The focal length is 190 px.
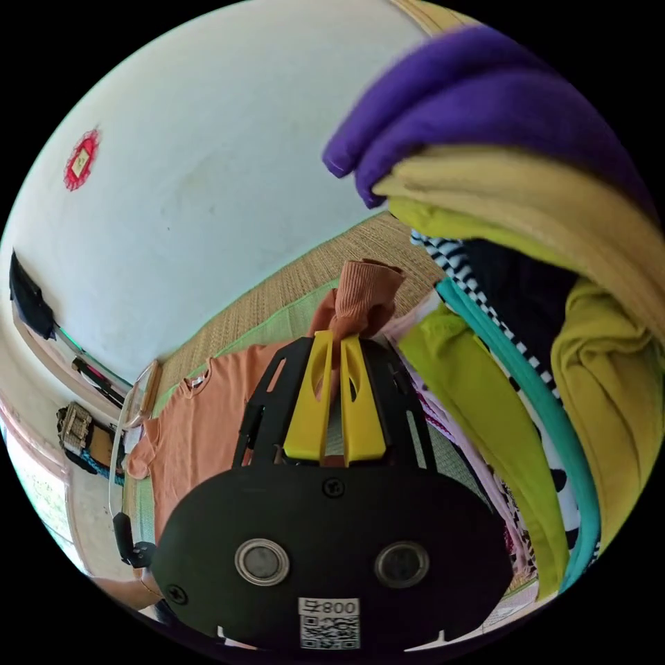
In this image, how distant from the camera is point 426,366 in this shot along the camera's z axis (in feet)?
0.431

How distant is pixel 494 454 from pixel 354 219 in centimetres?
78.8

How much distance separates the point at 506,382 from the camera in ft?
0.320

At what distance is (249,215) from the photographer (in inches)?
21.88

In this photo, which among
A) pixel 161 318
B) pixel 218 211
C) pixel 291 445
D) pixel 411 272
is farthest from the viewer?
pixel 161 318

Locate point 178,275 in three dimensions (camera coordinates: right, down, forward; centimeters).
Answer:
(-62.8, -24.9, 60.1)

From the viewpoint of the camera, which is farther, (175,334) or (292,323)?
(175,334)

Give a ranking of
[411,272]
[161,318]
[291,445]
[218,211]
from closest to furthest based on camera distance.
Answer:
[291,445] → [411,272] → [218,211] → [161,318]

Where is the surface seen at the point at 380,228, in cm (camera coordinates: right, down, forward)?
(14.9, -36.6, 58.1)

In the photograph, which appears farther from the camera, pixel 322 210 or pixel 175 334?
pixel 175 334

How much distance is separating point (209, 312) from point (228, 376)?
0.458 m

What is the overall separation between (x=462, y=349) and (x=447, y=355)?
12mm

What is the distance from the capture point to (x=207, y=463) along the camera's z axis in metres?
0.345

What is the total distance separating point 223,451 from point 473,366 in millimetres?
476

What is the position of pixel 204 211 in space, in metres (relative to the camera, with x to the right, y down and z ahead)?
(-0.449, -0.431, 0.491)

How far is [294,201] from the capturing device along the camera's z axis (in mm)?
569

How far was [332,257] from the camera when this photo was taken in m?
0.602

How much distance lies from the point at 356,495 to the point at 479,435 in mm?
109

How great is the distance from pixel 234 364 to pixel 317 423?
49.2cm

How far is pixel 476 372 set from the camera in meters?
0.111

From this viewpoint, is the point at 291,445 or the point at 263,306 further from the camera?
the point at 263,306

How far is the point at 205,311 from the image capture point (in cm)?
74.8

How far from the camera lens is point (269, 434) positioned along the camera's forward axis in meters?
0.063
